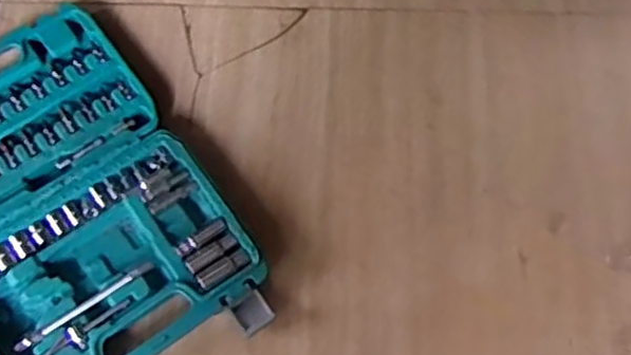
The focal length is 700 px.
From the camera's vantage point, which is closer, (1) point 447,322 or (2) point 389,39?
(1) point 447,322

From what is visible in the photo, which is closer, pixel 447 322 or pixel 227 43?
pixel 447 322

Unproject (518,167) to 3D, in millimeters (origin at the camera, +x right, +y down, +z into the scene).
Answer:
(207, -10, 703)

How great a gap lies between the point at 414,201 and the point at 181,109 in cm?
25.8

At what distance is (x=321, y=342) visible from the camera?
0.631 m

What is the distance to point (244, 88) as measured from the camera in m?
0.739

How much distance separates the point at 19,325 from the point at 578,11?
2.141 ft

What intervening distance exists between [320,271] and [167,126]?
0.219 metres

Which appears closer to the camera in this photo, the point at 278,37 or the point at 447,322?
the point at 447,322

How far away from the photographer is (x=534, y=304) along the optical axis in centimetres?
62.3

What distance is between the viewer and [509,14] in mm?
772

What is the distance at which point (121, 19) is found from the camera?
77.0cm

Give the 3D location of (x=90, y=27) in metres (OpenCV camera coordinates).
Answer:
(-0.237, -0.158, 0.750)

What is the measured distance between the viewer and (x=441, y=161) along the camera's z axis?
27.71 inches

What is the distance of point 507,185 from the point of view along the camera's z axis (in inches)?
27.30

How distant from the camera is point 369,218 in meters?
0.680

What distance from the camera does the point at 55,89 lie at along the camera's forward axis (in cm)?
71.8

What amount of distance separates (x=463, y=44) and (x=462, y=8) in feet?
0.160

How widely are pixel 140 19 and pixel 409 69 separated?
0.298 metres

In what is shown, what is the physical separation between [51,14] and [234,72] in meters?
0.205

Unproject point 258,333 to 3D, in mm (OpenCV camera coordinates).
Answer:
(-51, 141, 630)
